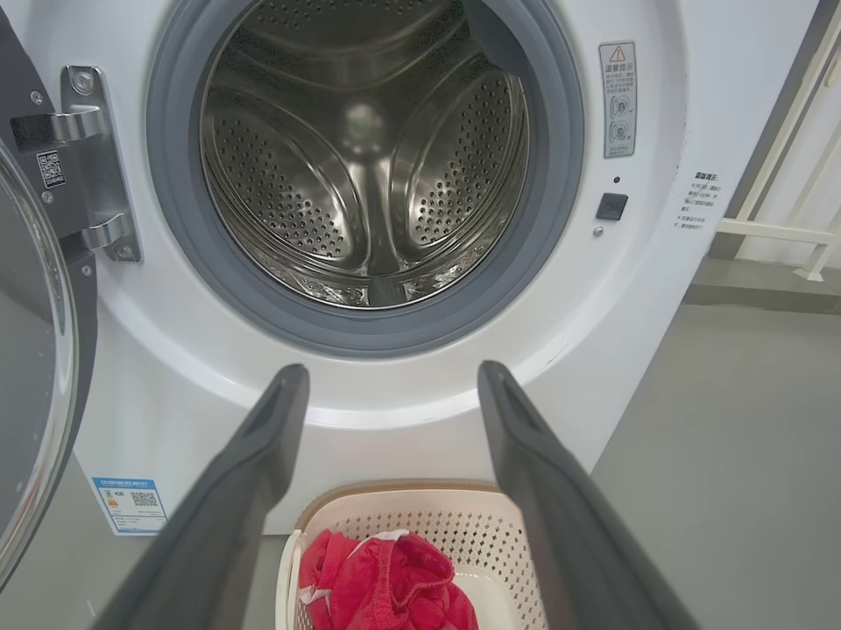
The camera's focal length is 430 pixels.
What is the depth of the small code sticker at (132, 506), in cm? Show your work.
Real size ≈ 6.9 cm
Edge pixels: (103, 505), (163, 508)
Apparent size = sqrt((163 - 103)^2 + (508 - 505)^2) = 60 px
Depth = focal length * real size / apparent size = 430 * 6.9 / 60 = 49.5 cm
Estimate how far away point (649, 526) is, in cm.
65.8
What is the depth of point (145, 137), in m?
0.308
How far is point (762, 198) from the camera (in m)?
1.288
